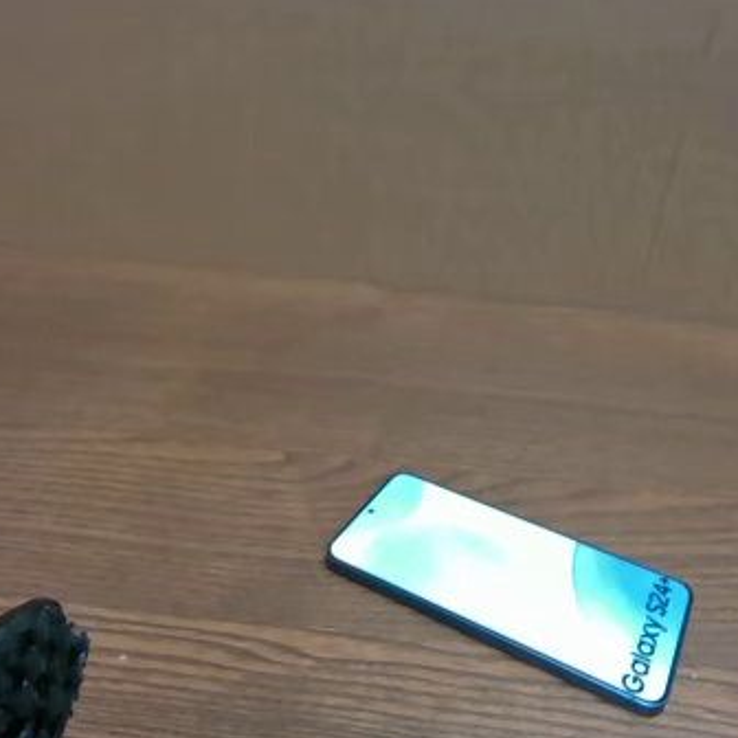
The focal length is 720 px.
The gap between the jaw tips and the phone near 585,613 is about 9.3 in.
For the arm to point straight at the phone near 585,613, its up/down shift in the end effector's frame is 6.1 in down.
